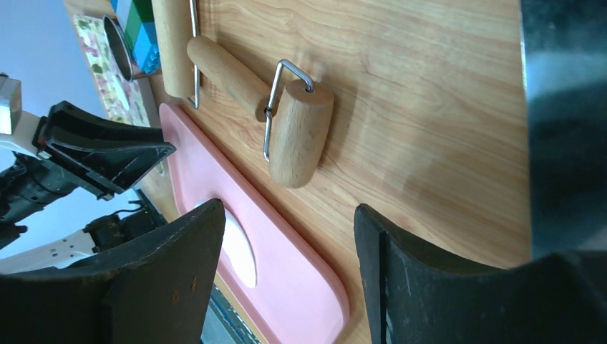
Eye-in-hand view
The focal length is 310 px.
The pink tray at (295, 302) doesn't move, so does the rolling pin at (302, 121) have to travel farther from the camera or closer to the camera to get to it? farther
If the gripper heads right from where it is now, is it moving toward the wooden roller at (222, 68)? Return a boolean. false
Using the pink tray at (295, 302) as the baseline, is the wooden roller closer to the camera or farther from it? closer
